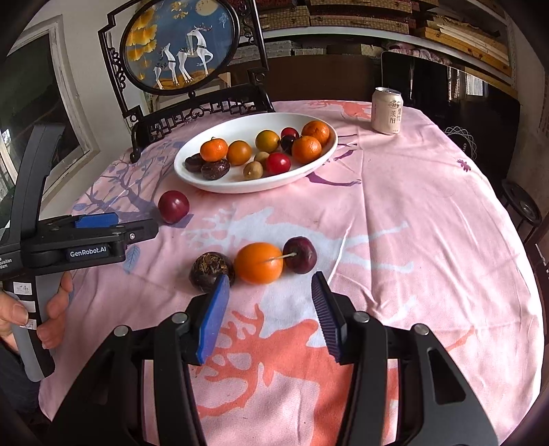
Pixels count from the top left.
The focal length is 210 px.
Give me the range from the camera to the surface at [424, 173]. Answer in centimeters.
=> 24.3
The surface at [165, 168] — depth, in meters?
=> 0.364
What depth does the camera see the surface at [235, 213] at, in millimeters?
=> 242
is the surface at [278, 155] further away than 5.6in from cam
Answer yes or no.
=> yes
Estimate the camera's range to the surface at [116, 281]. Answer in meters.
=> 0.195
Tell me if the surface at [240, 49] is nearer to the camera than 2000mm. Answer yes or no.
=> yes
